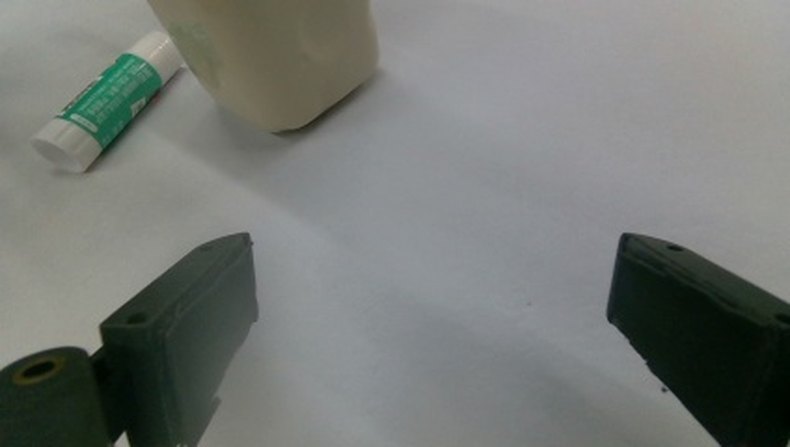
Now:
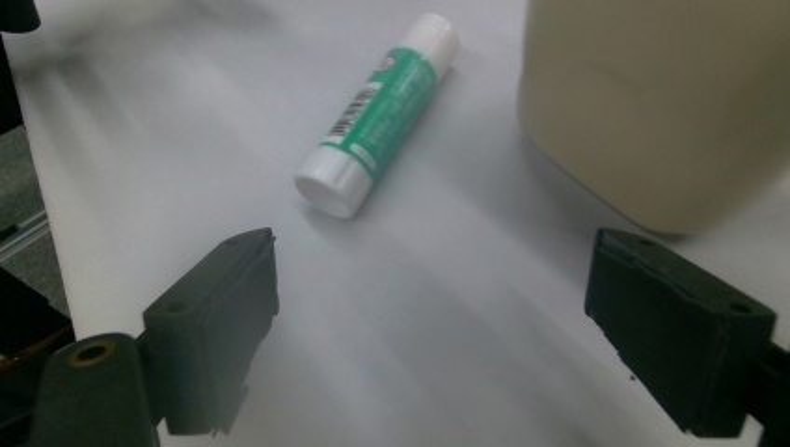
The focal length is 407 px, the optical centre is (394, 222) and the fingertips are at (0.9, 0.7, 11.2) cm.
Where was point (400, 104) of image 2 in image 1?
[117, 88]
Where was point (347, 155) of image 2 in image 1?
[67, 122]
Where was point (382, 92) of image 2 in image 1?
[102, 81]
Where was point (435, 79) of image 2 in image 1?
[156, 74]
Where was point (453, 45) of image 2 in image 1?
[174, 53]
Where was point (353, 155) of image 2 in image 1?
[72, 121]
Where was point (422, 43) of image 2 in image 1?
[143, 50]
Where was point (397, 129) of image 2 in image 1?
[117, 105]
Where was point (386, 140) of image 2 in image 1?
[106, 113]
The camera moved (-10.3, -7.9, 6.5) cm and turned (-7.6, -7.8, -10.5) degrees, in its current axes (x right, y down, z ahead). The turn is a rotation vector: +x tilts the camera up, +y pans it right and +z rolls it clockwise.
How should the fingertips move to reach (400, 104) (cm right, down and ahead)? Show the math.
Match in image 1: (117, 88)
Lens distortion: small
With the camera's turn undone = (117, 88) rotated by (7.6, 7.8, 10.5) degrees = (210, -5)
Shift in x = 210 - 400 = -190 px
Pixels from centre = 210 - 394 = -184 px
Depth = (focal length · move right - pixels from centre · move ahead) / shift = (407 · (-10.3) - (-184) · 6.5) / (-190) = (-4192.1 - (-1196)) / (-190) = -2996.1 / (-190) = 15.8 cm
Right of the camera = (x - centre x) · depth / focal length = (400 - 394) · 15.8 / 407 = 0.2 cm
Down from the camera = (y - centre y) · depth / focal length = (104 - 222) · 15.8 / 407 = -4.6 cm
Offset = (right, down, depth) - fingertips = (0.2, -4.6, 15.8) - (0.9, 0.7, 11.2) = (-0.7, -5.3, 4.6) cm
Between the fingers? no
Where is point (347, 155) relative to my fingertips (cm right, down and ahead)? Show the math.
Match in image 1: (67, 122)
Lens distortion: small
With the camera's turn undone = (67, 122) rotated by (7.6, 7.8, 10.5) degrees = (163, 23)
Shift in x = 163 - 347 = -184 px
Pixels from centre = 163 - 394 = -231 px
Depth = (focal length · move right - pixels from centre · move ahead) / shift = (407 · (-10.3) - (-231) · 6.5) / (-184) = (-4192.1 - (-1501.5)) / (-184) = -2690.6 / (-184) = 14.6 cm
Right of the camera = (x - centre x) · depth / focal length = (347 - 394) · 14.6 / 407 = -1.7 cm
Down from the camera = (y - centre y) · depth / focal length = (155 - 222) · 14.6 / 407 = -2.4 cm
Offset = (right, down, depth) - fingertips = (-1.7, -2.4, 14.6) - (0.9, 0.7, 11.2) = (-2.6, -3.1, 3.4) cm
Between the fingers? no
